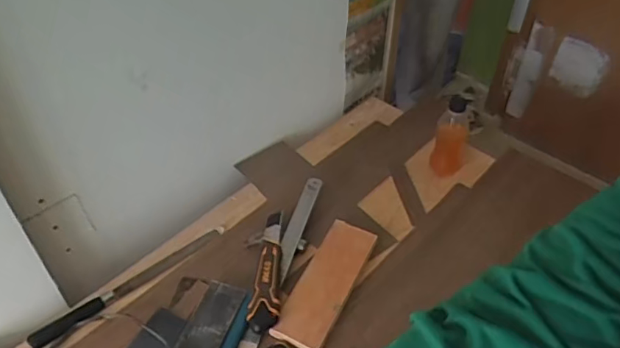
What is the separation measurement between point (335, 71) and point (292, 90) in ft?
0.325

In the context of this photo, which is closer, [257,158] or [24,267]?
[24,267]

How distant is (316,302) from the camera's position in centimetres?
79.0

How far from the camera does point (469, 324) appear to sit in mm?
347

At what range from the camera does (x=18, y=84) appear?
68.2 cm

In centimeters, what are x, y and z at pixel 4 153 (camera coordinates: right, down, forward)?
(-40.5, -2.7, 70.1)

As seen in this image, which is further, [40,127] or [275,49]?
[275,49]

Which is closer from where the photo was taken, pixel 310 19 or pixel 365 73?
pixel 310 19

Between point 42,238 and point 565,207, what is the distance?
35.48 inches

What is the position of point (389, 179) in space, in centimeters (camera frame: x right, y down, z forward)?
(14.8, 1.1, 98.0)

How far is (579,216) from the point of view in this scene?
38.0cm

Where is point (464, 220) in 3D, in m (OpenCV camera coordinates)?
(0.275, 0.082, 0.934)

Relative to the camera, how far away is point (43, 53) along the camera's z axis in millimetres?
694

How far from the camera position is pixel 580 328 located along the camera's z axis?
349 mm

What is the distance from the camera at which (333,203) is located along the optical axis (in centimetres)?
100.8

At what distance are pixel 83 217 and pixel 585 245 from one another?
73.7 centimetres

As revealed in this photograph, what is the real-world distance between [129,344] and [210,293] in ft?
0.436

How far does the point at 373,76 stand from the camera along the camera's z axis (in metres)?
1.215

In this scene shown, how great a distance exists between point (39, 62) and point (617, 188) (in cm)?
67.3

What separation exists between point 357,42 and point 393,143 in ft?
0.754

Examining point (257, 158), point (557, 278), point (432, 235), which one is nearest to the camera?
point (557, 278)

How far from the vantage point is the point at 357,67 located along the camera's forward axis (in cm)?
113.7

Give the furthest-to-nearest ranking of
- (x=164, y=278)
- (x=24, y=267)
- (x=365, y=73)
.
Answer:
1. (x=365, y=73)
2. (x=164, y=278)
3. (x=24, y=267)
